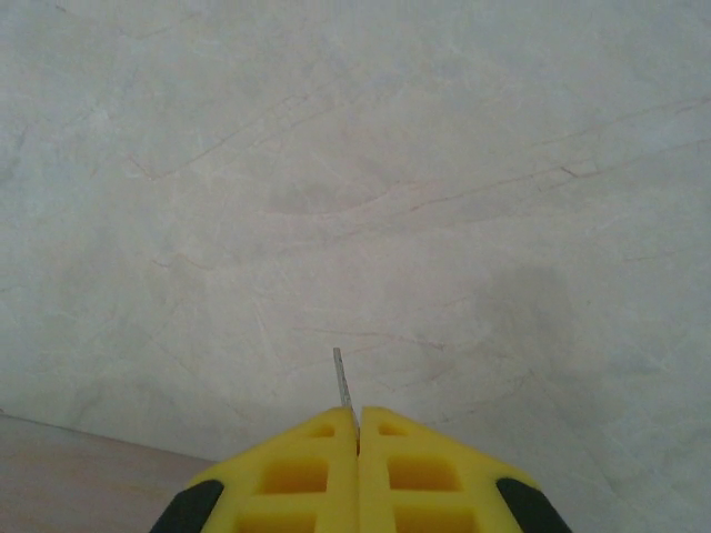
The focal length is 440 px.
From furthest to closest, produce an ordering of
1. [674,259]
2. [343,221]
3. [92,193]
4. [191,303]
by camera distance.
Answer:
1. [92,193]
2. [191,303]
3. [343,221]
4. [674,259]

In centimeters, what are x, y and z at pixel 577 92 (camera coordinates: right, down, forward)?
(7.1, -5.5, 13.5)

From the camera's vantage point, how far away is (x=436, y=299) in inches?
5.77

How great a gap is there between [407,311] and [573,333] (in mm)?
52

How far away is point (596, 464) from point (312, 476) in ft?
0.320

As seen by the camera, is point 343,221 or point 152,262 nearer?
point 343,221

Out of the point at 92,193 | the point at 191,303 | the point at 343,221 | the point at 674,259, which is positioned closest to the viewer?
the point at 674,259

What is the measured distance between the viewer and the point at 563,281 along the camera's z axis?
5.24 inches

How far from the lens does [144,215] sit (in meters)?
0.194

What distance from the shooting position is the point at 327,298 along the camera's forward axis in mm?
160

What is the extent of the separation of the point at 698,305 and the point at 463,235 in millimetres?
68

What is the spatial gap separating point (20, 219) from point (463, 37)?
0.749 feet

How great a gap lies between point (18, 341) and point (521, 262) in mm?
238

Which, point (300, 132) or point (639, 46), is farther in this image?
point (300, 132)

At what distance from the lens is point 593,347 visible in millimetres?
129

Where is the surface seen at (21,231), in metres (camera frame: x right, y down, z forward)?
(-0.169, -0.019, 0.222)

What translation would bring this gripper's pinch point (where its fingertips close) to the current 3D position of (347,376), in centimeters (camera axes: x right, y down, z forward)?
(-0.3, 0.4, 6.3)

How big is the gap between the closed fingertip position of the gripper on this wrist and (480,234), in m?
0.079

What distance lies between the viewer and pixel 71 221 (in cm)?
21.0

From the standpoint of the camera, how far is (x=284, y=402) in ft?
0.535

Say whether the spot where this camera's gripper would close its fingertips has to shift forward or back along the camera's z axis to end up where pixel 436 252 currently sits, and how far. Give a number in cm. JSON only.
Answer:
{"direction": "forward", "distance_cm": 5.5}

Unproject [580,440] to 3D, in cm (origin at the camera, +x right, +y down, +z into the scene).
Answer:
(6.8, 5.1, 12.8)

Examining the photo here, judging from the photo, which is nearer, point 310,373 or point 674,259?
point 674,259

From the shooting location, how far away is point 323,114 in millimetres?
166

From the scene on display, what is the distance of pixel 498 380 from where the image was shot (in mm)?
138

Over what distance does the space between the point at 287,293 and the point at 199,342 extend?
4.5cm

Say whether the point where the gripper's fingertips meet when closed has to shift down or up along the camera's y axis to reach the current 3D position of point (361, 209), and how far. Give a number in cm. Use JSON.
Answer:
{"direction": "up", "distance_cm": 5.6}
